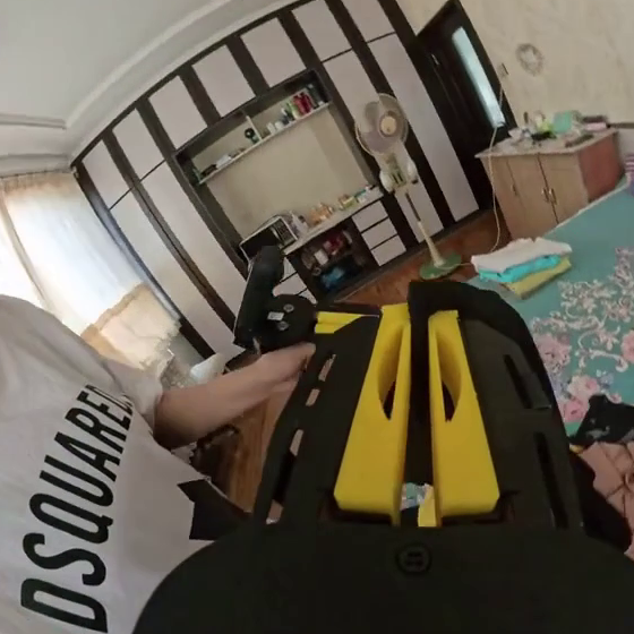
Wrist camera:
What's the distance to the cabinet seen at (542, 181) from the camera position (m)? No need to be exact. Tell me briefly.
About 1.9 m from the camera.
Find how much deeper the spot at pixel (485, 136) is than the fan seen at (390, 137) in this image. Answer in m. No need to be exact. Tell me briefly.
The spot at pixel (485, 136) sits 0.6 m further back.
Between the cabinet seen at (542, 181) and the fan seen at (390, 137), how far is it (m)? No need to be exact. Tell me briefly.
roughly 1.4 m
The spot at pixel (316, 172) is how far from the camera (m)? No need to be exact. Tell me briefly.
The camera is 4.0 m from the spot at pixel (316, 172).
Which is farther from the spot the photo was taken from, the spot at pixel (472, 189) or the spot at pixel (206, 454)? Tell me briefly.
The spot at pixel (472, 189) is farther.
